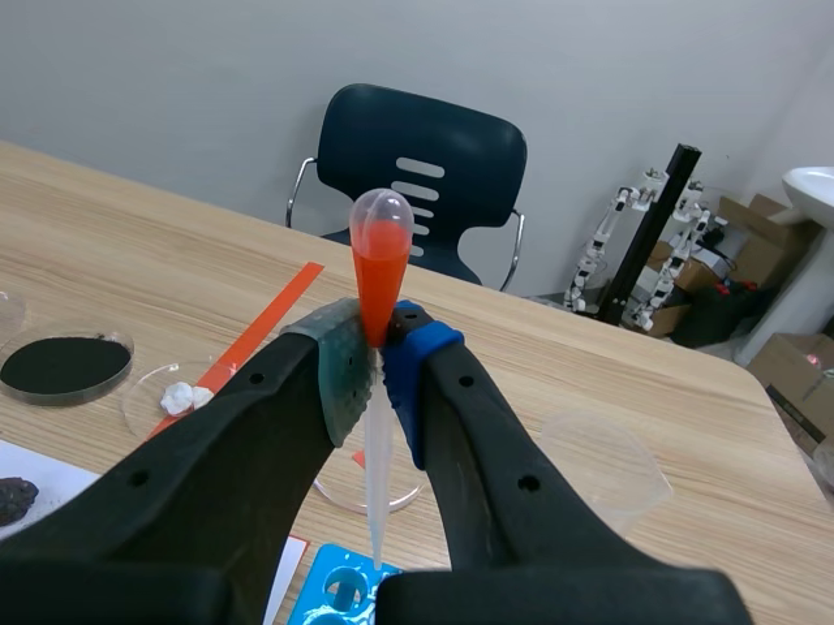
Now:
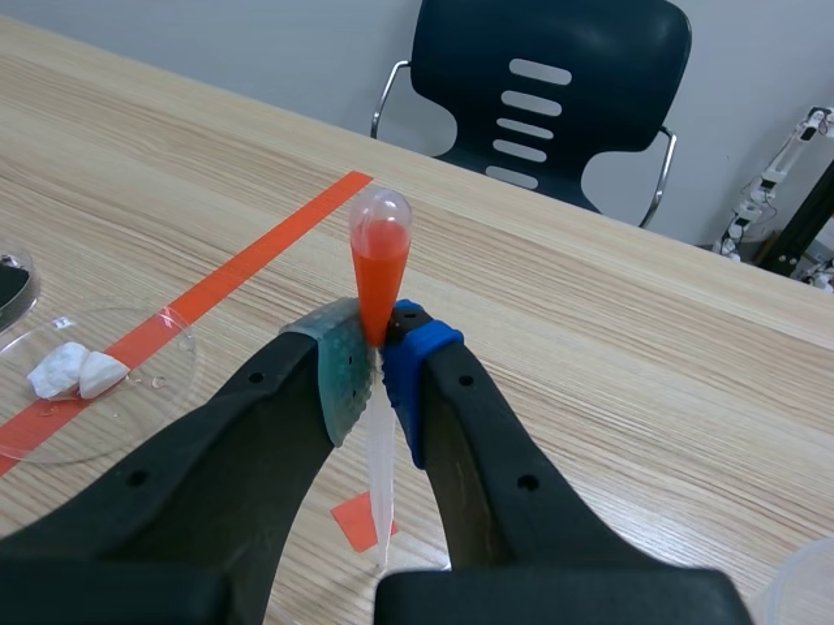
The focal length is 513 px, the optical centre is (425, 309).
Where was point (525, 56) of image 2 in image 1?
[408, 155]
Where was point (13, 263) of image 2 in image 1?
[107, 338]
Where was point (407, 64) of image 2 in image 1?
[313, 160]
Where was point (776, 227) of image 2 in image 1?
[608, 276]
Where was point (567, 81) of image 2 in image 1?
[441, 175]
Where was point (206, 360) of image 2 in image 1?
hidden
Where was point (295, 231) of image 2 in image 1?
[283, 306]
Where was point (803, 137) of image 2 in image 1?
[617, 208]
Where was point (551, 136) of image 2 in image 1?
[432, 215]
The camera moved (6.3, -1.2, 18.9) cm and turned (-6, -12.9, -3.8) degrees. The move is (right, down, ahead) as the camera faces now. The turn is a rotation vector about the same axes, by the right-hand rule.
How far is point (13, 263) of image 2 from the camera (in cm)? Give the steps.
In image 1: (107, 338)
Lens distortion: small
Corrected for the turn = (107, 338) rotated by (6, 12.9, 3.8) degrees = (250, 268)
Disparity in x = 250 − 13 = 237 px
Pixels from centre = 250 − 425 = -175 px
Depth = (focal length × move right − pixels from centre × move ahead) ÷ disparity = (513 × 6.3 − (-175) × 18.9) ÷ 237 = (3231.9 − (-3307.5)) ÷ 237 = 6539.4 ÷ 237 = 27.6 cm
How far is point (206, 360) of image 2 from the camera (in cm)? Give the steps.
In image 1: hidden, so can't triangulate
Estimated depth ≈ 24.9 cm
